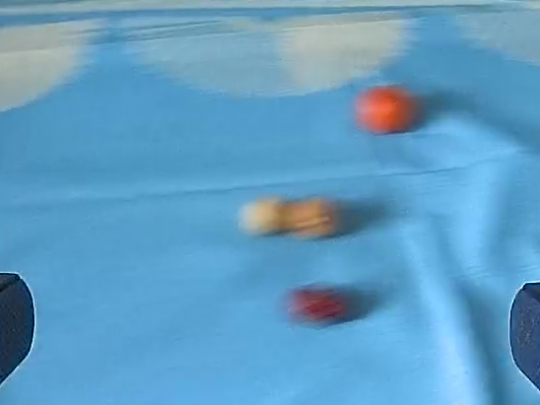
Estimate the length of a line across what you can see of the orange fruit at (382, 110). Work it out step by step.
Actual span: about 5.0 cm
Edge pixels: (355, 110), (420, 110)
Span in pixels = 420 - 355 = 65 px
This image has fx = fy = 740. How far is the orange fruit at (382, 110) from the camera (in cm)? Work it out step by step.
Depth = focal length * actual span / span in pixels = 740 * 5.0 / 65 = 56.9 cm
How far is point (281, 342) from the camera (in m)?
0.393
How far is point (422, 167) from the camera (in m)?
0.517
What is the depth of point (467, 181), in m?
0.501
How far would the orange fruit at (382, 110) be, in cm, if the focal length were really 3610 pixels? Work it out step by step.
Depth = focal length * actual span / span in pixels = 3610 * 5.0 / 65 = 277.7 cm
